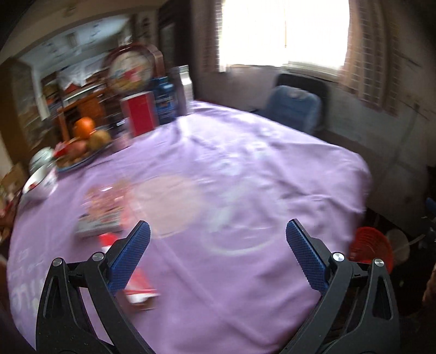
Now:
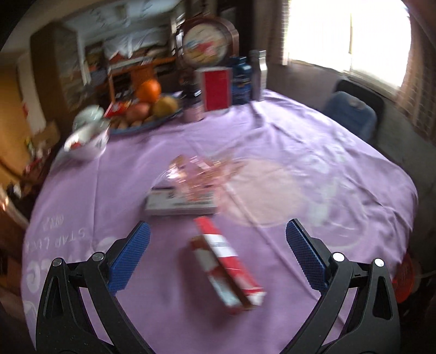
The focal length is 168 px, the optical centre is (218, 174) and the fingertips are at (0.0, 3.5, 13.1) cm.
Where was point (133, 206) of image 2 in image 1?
[71, 232]
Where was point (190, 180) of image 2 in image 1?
[103, 206]
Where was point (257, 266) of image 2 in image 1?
[150, 270]
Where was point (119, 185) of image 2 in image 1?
[64, 217]
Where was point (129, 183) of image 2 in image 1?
[70, 214]
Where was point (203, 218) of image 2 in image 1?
[105, 234]
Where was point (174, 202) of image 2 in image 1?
[93, 224]
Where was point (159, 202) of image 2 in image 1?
[85, 226]
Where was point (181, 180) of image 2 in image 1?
[95, 206]
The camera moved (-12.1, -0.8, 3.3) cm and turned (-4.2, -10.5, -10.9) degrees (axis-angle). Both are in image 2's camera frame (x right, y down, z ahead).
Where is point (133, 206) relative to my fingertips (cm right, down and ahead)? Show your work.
Same point in image 1: (71, 232)
Lens distortion: too large to triangulate
Depth by eye ≈ 24.6 cm
Right of the camera ≈ -13.9 cm
Down from the camera ≈ 5.3 cm
Offset = (right, down, depth) - fingertips = (-13.9, 5.3, 24.6) - (0.0, 3.5, 13.1) = (-13.9, 1.8, 11.5) cm
Between the fingers? no
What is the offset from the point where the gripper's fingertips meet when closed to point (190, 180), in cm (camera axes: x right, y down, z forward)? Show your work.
Same point in image 1: (103, 206)
Lens distortion: too large to triangulate
Depth by eye ≈ 20.9 cm
Right of the camera = (x - centre x) × depth / focal length = (190 - 218) × 20.9 / 168 = -3.5 cm
Down from the camera = (y - centre y) × depth / focal length = (180 - 174) × 20.9 / 168 = 0.7 cm
Offset = (right, down, depth) - fingertips = (-3.5, 0.7, 20.9) - (0.0, 3.5, 13.1) = (-3.5, -2.8, 7.8) cm
Between the fingers? no
